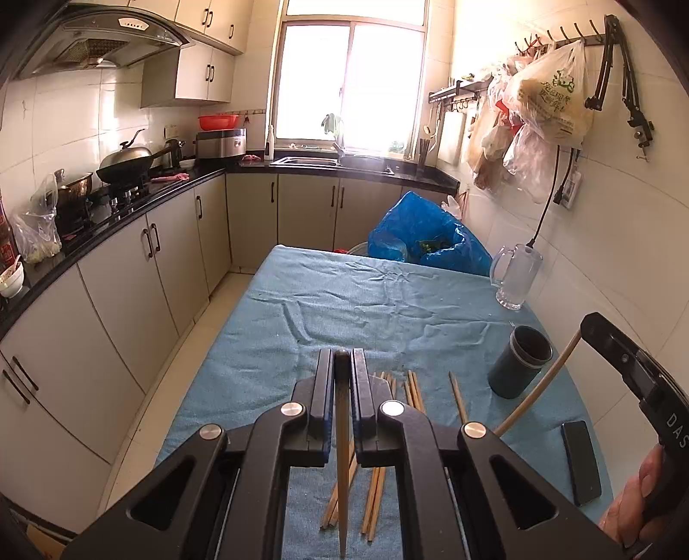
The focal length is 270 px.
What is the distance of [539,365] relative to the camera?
0.301 meters

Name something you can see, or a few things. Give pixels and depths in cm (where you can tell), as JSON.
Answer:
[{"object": "table", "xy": [345, 302], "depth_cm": 52.6}, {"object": "blue plastic bag", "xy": [426, 235], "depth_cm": 93.2}, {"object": "dark cylindrical holder", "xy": [521, 362], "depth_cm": 31.3}, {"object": "glass mug", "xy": [515, 276]}, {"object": "single wooden chopstick", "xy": [342, 465], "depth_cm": 11.2}, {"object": "black phone", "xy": [580, 461]}]

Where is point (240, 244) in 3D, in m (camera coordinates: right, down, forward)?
(-0.703, -0.306, 1.732)

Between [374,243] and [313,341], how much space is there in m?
0.502

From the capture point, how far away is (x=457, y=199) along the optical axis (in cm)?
139.4

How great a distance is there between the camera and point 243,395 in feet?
1.059

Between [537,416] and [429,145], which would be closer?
[537,416]

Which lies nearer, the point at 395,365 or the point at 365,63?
the point at 395,365

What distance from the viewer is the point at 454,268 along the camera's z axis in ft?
2.448

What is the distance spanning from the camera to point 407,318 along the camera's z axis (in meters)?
0.506

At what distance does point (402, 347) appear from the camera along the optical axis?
0.439m

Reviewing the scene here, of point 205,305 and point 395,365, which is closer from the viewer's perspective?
point 395,365

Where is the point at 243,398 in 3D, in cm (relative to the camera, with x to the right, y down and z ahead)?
(-13.4, 14.9, 31.9)

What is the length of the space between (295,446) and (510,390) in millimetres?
416

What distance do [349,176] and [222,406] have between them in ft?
4.619

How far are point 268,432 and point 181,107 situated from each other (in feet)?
7.340

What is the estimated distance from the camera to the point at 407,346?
442mm

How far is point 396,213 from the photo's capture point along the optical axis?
0.859 meters
